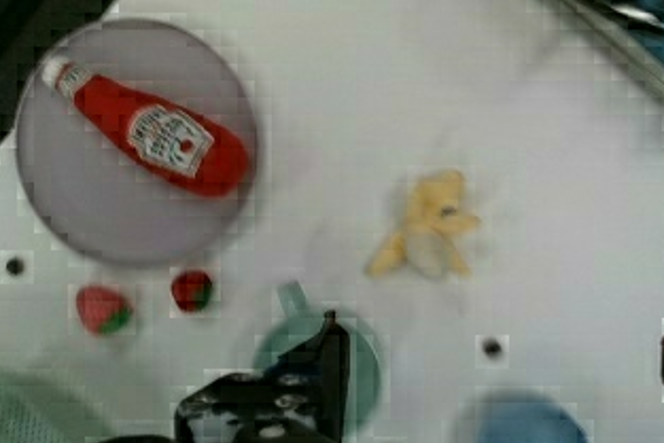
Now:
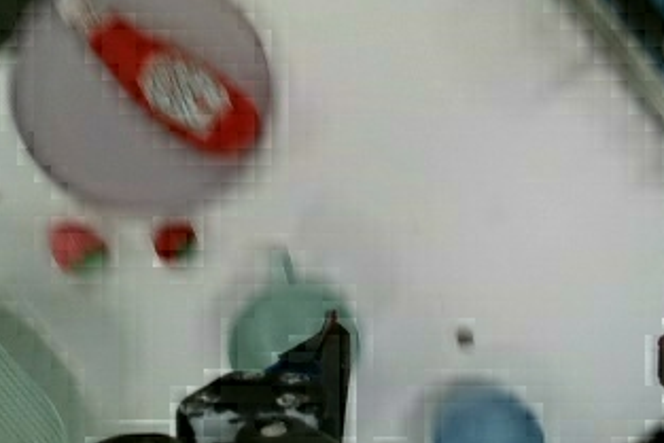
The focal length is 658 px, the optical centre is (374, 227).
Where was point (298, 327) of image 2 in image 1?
hidden
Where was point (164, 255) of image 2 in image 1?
[184, 306]
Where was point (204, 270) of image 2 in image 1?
[223, 313]
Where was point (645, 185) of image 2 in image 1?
[652, 155]
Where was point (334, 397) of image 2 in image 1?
on the gripper
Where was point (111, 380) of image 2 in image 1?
hidden
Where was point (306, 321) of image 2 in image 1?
hidden
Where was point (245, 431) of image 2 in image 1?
on the gripper
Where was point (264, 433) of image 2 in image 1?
on the gripper
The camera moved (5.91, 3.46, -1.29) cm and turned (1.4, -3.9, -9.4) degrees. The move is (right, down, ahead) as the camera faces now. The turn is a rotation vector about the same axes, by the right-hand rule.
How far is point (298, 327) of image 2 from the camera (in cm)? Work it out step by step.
Match in image 1: hidden, so can't triangulate
Estimated depth ≈ 64.0 cm
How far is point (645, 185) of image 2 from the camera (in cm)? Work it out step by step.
Match in image 1: (652, 155)
Lens distortion: small
Without the rotation = (652, 155) rotated by (-1.4, 3.9, 9.4) degrees = (713, 221)
Shift in x = 713 - 645 = 68 px
Pixels from centre = 713 - 374 = 339 px
Depth = (focal length × move right - pixels from centre × move ahead) / shift = (658 × 5.91 - 339 × (-1.29)) / 68 = (3888.78 - (-437.31)) / 68 = 4326.09 / 68 = 63.6 cm
